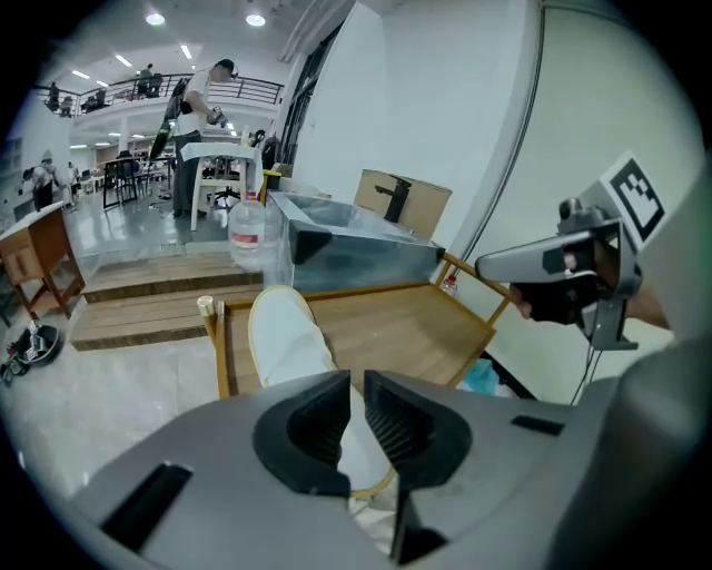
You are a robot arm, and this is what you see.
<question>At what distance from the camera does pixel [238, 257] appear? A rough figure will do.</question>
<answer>Approximately 106 centimetres.</answer>
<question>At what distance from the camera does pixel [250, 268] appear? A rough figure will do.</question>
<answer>Approximately 109 centimetres.</answer>
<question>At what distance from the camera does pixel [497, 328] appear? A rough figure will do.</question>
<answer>Approximately 58 centimetres.</answer>
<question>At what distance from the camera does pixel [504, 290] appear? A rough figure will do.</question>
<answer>Approximately 41 centimetres.</answer>
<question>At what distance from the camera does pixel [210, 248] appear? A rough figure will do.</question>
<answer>Approximately 108 centimetres.</answer>
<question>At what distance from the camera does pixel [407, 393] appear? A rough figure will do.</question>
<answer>Approximately 7 centimetres.</answer>
